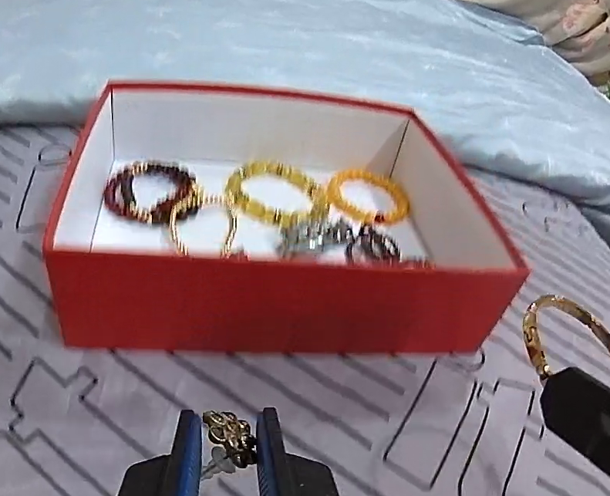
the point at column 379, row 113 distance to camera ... 14 inches
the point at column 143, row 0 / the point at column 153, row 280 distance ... 23 inches
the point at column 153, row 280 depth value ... 7 inches
